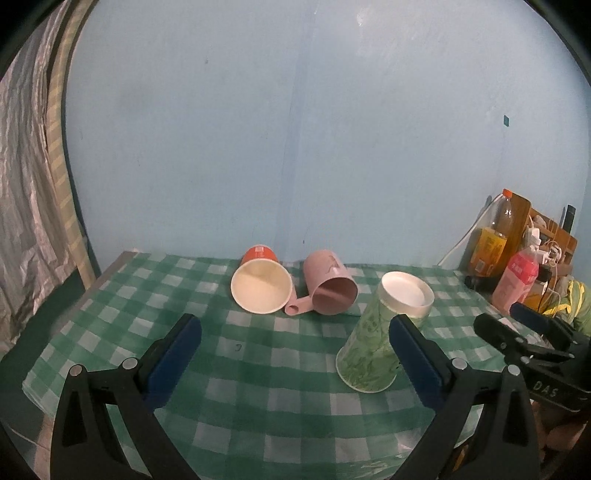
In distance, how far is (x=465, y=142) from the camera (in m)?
0.375

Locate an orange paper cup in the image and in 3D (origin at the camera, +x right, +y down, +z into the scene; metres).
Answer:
[260,284], at (-0.053, 0.060, 0.368)

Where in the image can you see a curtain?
(26, 207)

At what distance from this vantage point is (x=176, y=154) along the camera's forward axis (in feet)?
1.174

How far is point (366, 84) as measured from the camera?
32.2 centimetres

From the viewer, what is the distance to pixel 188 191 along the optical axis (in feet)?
1.290

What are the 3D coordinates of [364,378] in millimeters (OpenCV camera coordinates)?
(80, 147, 217)

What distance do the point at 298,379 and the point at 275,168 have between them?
338 millimetres

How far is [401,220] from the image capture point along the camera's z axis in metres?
0.459

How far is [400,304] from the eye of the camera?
0.598ft

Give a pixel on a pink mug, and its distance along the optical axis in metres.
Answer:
(329, 288), 0.363 metres

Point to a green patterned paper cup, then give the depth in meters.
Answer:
[373,340], 0.203 meters

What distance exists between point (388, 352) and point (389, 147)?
14.43 inches

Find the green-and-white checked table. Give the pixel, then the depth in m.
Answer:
(259, 369), 0.242 m

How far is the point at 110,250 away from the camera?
42.7cm

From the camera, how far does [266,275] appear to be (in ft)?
1.181

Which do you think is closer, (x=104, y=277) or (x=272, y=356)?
(x=272, y=356)

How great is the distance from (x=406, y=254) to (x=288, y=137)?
378 millimetres

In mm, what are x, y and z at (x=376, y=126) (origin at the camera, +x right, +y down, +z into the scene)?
(157, -230, 362)

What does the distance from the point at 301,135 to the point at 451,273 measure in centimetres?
51.1

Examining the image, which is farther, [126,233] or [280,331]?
[126,233]

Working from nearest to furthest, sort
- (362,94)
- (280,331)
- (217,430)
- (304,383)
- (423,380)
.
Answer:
(423,380), (217,430), (304,383), (280,331), (362,94)
